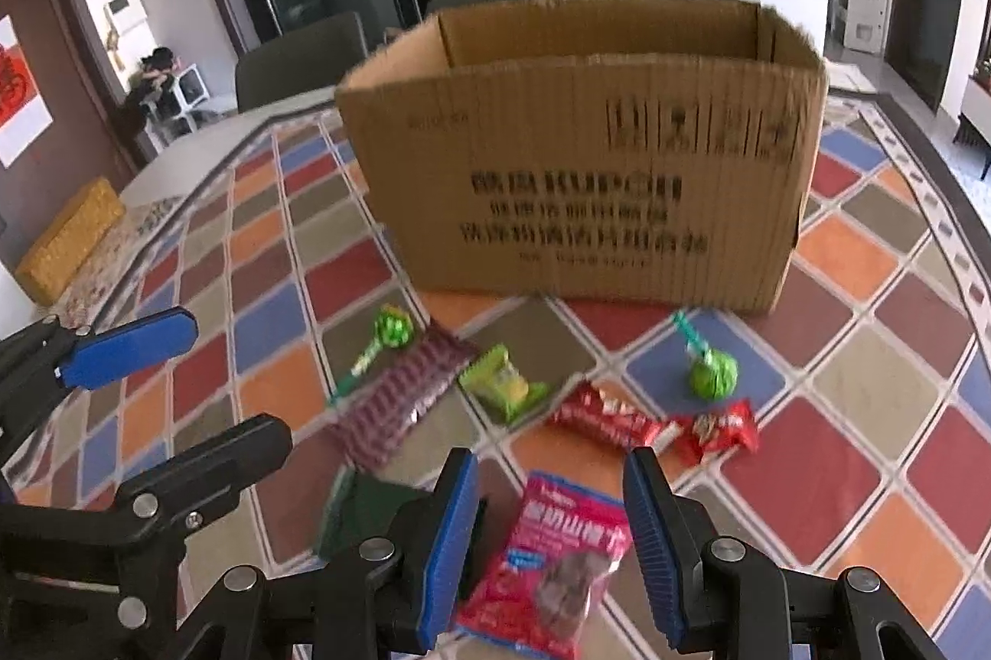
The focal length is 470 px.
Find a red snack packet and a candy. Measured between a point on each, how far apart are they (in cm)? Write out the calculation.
Red snack packet: pixel (533, 598), depth ≈ 17.2 cm
Candy: pixel (490, 378), depth ≈ 24.5 cm
Difference across the image ≈ 8.9 cm
Depth difference = 24.5 − 17.2 = 7.3 cm
Distance = √(difference across the image² + depth difference²) = √(8.9² + 7.3²) = 11.5 cm
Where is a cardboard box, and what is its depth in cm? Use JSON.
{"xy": [618, 146], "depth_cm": 19.0}
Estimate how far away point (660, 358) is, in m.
0.254
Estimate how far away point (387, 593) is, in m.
0.070
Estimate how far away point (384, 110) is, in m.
0.196
